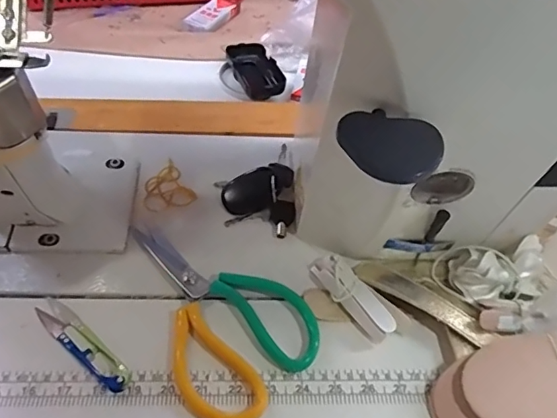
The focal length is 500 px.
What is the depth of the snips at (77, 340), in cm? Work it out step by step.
Opposite edges: (38, 307), (123, 391)
Physical size ≈ 9.5 cm
Size in pixels = √((123 − 38)² + (391 − 307)²) = 120 px
Depth = focal length × physical size ÷ size in pixels = 500 × 9.5 ÷ 120 = 39.6 cm
